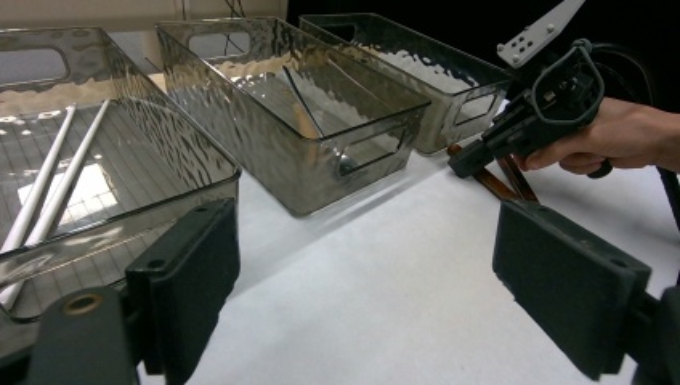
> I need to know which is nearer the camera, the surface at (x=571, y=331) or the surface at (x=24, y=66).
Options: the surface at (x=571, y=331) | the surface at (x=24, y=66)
the surface at (x=571, y=331)
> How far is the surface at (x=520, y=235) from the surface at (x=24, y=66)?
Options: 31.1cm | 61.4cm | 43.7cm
43.7cm
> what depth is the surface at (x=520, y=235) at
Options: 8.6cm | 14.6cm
8.6cm
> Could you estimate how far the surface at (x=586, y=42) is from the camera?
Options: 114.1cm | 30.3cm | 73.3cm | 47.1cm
30.3cm
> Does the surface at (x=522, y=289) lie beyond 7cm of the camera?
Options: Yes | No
Yes
